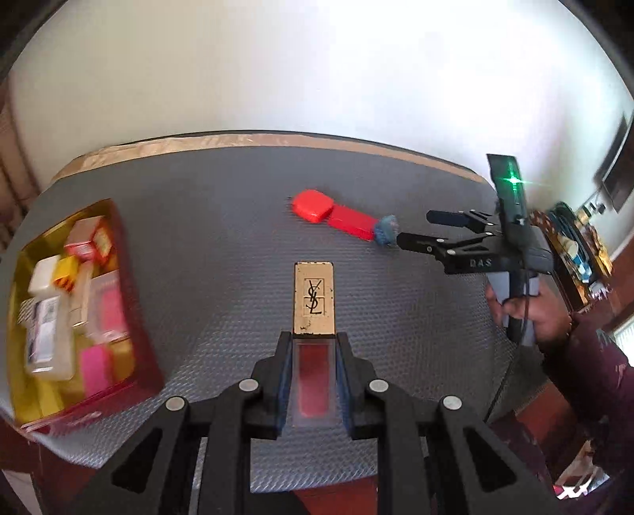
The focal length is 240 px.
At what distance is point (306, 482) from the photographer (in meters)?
0.136

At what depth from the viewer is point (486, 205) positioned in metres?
0.463

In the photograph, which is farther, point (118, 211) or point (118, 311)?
point (118, 211)

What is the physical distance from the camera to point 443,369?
21.2 cm

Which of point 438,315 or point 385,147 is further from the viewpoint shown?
point 385,147

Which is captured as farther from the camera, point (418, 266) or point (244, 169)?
point (244, 169)

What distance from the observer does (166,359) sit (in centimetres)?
17.0

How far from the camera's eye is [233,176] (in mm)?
328

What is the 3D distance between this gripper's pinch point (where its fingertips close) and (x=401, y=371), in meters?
0.125

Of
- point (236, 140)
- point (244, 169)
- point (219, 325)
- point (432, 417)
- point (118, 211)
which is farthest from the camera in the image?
point (236, 140)

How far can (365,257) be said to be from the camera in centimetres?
27.8

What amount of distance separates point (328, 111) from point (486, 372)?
54.4 cm

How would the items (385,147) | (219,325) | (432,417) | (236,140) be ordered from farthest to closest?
1. (385,147)
2. (236,140)
3. (219,325)
4. (432,417)

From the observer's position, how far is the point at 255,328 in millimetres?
205

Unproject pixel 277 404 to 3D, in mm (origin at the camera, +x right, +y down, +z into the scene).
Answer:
(-12, 44, 73)

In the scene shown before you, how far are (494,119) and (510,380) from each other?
0.674 meters

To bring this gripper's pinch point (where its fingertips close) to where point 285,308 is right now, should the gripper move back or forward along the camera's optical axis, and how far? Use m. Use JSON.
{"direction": "forward", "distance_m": 0.092}

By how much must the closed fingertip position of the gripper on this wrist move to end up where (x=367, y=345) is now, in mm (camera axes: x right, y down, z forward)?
(49, 33, 85)

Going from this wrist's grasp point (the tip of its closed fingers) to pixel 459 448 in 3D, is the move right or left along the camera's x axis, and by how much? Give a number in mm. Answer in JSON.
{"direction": "right", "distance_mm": 40}

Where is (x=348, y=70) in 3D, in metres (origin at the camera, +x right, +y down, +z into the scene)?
(0.070, -0.408, 0.365)

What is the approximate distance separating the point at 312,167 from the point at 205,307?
0.282 metres

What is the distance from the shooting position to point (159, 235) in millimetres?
242

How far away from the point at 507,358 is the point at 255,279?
328 millimetres

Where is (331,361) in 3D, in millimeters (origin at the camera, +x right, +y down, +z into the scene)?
(8, 42, 110)

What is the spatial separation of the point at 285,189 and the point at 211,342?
0.229m

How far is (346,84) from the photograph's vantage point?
393 mm

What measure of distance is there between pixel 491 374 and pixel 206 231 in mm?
378
